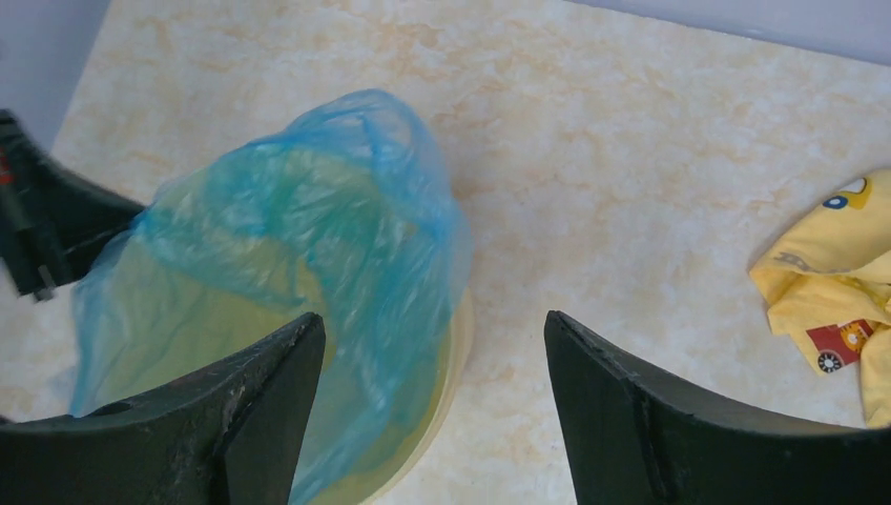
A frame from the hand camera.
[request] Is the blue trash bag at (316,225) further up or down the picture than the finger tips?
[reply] Up.
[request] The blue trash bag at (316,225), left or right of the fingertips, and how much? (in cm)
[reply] 7.8 cm left.
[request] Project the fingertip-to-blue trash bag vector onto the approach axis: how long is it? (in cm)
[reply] Approx. 12.0 cm.
